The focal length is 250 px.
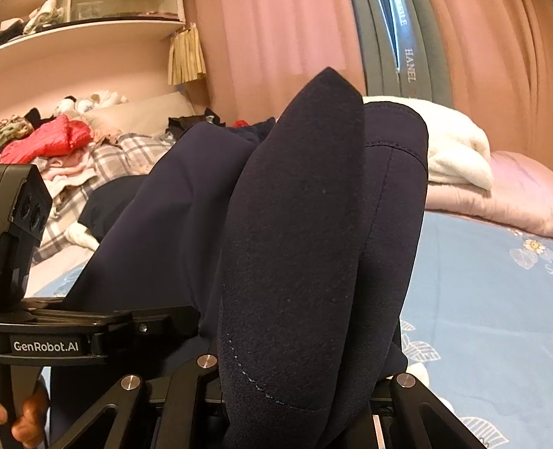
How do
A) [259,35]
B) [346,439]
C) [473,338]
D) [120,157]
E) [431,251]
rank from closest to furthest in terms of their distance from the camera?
[346,439] → [473,338] → [431,251] → [120,157] → [259,35]

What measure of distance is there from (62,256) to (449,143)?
0.921 meters

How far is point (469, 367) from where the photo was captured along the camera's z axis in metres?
0.155

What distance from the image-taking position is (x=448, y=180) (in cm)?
41.5

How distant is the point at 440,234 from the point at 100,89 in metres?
1.454

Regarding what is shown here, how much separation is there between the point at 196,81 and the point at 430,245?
1.414 meters

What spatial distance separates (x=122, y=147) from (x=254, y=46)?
30.35 inches

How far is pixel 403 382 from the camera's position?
0.207 feet

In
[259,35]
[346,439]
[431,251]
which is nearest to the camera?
[346,439]

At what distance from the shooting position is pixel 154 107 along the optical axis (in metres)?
1.083

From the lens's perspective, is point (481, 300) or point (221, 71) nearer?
point (481, 300)

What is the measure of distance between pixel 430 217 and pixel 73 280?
0.697m

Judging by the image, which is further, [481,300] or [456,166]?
[456,166]

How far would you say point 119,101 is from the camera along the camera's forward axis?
96.3cm

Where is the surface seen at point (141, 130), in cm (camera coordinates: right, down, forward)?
(-58.7, -43.2, 97.0)

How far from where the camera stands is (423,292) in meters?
0.258

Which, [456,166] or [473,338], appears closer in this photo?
[473,338]

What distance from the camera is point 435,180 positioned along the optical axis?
0.432m

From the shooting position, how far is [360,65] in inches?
34.55

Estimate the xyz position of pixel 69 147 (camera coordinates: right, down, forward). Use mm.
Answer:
(-600, -246, 545)

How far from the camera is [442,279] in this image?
0.270 metres

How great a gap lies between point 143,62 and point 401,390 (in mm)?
1605

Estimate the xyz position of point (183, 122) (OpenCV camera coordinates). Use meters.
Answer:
(-0.398, -0.453, 1.007)
